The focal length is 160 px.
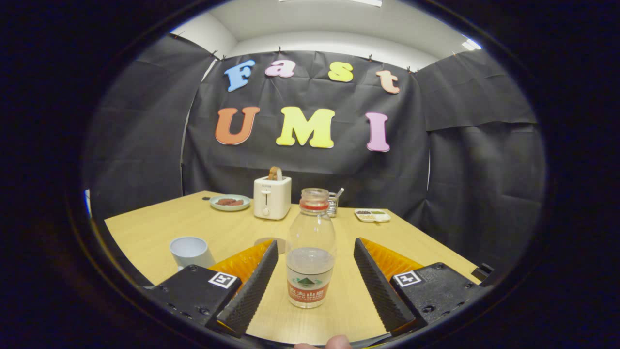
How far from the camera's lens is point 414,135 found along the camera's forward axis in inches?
34.57

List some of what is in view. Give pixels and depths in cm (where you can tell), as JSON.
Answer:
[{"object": "plate", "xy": [230, 202], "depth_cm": 63.6}, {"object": "bottle", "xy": [311, 252], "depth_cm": 14.5}, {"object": "toaster", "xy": [272, 196], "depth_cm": 53.5}, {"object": "small tray", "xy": [372, 215], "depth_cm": 59.5}, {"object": "tabletop", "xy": [155, 228]}, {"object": "round coaster", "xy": [280, 245]}]

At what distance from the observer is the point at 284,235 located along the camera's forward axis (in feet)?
1.439

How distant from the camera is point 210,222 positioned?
0.438 metres

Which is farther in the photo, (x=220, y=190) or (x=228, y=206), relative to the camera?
(x=220, y=190)

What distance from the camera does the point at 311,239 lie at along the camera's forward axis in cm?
14.7

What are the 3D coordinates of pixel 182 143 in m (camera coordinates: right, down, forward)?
(-1.046, -0.340, 0.902)

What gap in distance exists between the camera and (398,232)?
1.522 feet

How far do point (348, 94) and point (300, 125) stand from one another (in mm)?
422

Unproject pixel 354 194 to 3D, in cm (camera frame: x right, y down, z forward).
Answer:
(23.5, 9.0, 89.9)

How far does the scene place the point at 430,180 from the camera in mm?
863

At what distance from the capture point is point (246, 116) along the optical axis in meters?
0.910

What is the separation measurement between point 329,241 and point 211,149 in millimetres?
1106

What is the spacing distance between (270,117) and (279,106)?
3.89 inches

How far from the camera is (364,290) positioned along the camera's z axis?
0.229 metres

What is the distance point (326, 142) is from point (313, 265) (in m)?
0.832

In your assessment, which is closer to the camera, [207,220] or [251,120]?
[207,220]

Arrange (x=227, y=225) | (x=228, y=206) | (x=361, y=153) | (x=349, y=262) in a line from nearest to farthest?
1. (x=349, y=262)
2. (x=227, y=225)
3. (x=228, y=206)
4. (x=361, y=153)
